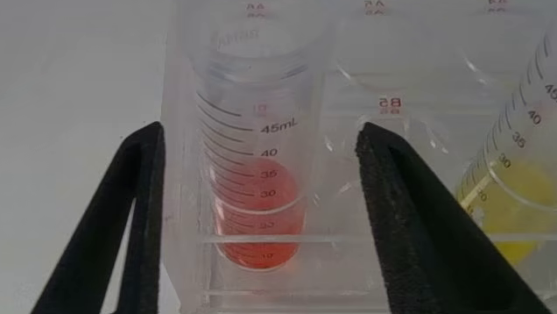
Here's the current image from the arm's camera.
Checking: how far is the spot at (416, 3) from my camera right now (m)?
0.283 m
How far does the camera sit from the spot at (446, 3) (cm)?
28.3 cm
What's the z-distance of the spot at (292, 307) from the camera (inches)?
8.1 in
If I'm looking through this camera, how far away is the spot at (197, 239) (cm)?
21.5 cm
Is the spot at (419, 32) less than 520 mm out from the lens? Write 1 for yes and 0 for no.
1
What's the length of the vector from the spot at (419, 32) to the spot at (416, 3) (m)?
0.018 m
